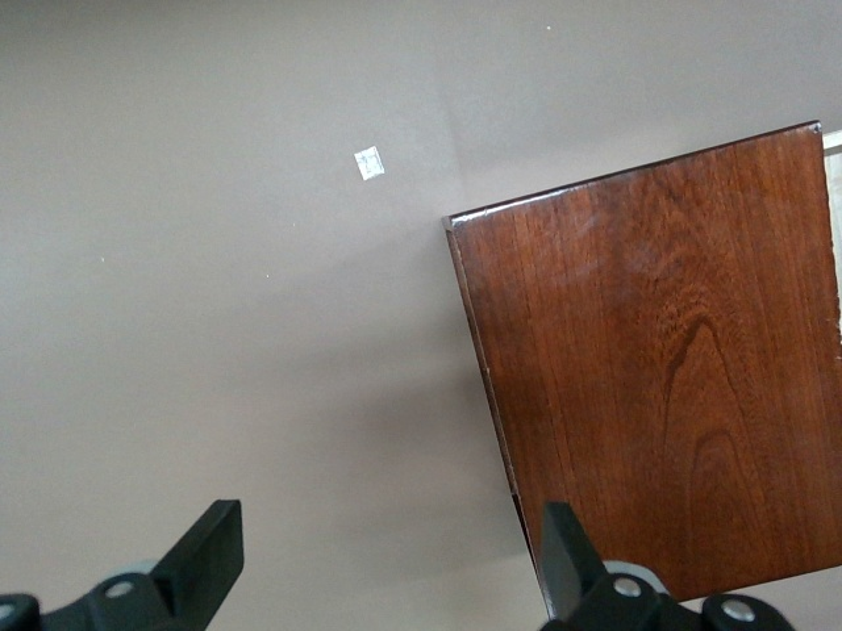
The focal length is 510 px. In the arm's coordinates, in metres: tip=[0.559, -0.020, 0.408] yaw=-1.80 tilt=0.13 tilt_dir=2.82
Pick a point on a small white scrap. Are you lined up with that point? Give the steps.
Small white scrap: at (370, 163)
Where the gripper would land: (419, 300)
Gap right in the image ≈ -0.049 m
Gap up in the image ≈ 0.145 m
Image right, in the arm's axes = (cos(yaw), sin(yaw)) = (cos(-1.80), sin(-1.80)) = (-0.227, -0.974)
Image up, in the arm's axes = (-sin(yaw), cos(yaw)) = (0.974, -0.227)
Move = gap right × image right + gap up × image up = -0.049 × (-0.227, -0.974) + 0.145 × (0.974, -0.227) = (0.152, 0.015) m
Target = tip + move = (0.559, -0.020) + (0.152, 0.015) = (0.711, -0.005) m
Length of the move = √(0.152² + 0.015²) = 0.153 m
Lined up (within 0.02 m)? 0.153 ≥ 0.02, so no
